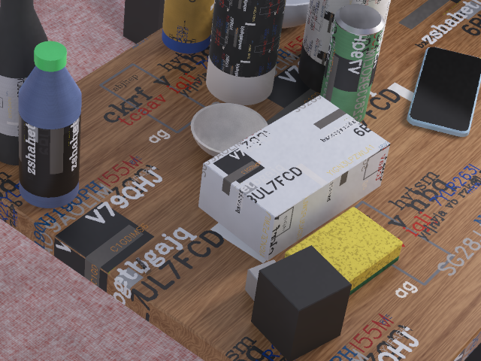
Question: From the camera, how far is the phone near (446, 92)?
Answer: 1.57 metres

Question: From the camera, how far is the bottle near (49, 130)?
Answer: 1.31 metres

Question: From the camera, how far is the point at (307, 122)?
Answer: 1.43 metres

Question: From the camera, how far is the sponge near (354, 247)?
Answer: 1.35 metres

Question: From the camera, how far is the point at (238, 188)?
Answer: 1.34 metres

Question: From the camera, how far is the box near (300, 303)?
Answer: 1.22 metres

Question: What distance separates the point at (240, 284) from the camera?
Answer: 1.33 metres

